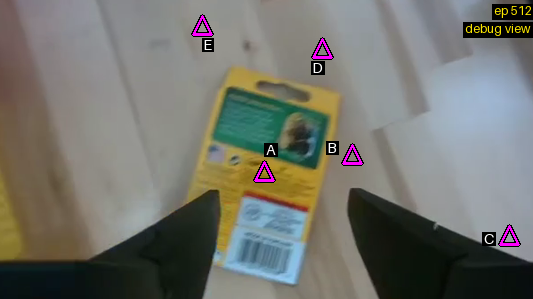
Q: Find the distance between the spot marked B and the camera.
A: Roughly 17.9 cm
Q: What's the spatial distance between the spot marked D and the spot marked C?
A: Roughly 17.1 cm
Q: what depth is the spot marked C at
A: Roughly 18.6 cm
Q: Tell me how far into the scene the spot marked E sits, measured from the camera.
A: Roughly 17.6 cm
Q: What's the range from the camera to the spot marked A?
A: Roughly 16.1 cm
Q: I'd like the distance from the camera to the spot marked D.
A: Roughly 18.3 cm
